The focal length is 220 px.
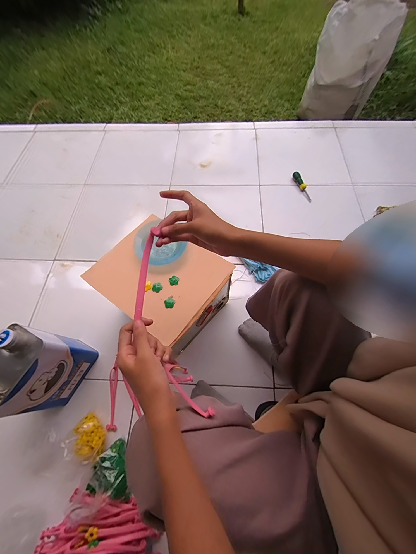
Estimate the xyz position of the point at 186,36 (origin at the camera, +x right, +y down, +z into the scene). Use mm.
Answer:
(-192, -2133, 1936)

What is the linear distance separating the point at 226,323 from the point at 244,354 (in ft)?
0.349

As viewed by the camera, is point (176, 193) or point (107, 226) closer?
point (176, 193)

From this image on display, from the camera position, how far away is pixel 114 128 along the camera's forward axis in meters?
1.120

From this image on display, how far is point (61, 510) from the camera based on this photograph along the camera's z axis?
1.717ft

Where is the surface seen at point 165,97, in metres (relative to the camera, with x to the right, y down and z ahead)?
(-0.306, -1.309, 1.590)

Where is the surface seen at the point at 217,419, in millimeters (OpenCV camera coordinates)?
(15, 213, 326)

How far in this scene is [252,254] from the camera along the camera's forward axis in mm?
323

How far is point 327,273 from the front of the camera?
0.318 meters

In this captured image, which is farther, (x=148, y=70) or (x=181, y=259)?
(x=148, y=70)

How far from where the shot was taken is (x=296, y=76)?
5.573 feet

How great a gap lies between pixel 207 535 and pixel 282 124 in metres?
1.358

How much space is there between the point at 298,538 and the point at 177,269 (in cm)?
46.8

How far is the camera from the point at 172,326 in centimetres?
46.3

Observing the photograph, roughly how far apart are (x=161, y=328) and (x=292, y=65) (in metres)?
2.299

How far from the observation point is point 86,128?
1116 millimetres

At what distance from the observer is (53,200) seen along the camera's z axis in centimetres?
94.1

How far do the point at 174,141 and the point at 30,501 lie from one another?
1408 millimetres

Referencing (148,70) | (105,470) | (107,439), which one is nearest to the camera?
(105,470)

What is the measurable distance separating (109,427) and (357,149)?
153.9cm

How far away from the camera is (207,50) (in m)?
1.821

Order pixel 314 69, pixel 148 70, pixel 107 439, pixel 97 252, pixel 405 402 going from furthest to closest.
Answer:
pixel 148 70, pixel 314 69, pixel 97 252, pixel 107 439, pixel 405 402

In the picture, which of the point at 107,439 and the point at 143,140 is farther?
the point at 143,140
